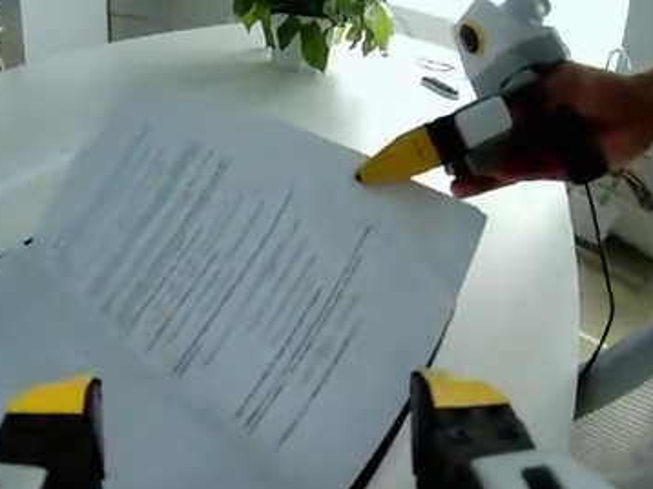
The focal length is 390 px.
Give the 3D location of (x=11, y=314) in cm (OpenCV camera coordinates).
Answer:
(-21.2, 5.6, 19.7)

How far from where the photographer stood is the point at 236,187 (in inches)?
9.55

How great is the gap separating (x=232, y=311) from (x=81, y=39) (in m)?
2.95

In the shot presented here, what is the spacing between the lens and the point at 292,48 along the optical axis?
71.8 centimetres

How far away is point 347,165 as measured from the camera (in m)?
0.23

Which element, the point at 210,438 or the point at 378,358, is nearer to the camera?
the point at 210,438

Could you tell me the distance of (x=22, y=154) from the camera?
14.19 inches

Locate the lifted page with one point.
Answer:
(250, 261)

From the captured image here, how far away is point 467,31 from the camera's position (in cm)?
23.4

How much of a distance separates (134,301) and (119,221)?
0.07 meters

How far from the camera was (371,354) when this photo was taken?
207 millimetres

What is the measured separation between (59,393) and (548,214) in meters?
0.54

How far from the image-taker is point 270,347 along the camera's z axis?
0.21m

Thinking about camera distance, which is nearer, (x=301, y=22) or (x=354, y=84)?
(x=301, y=22)

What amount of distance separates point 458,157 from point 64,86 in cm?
70.5

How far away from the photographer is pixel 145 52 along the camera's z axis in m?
0.80

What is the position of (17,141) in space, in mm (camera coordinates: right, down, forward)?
(-414, -133, 383)

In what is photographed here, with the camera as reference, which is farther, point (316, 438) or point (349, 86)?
point (349, 86)
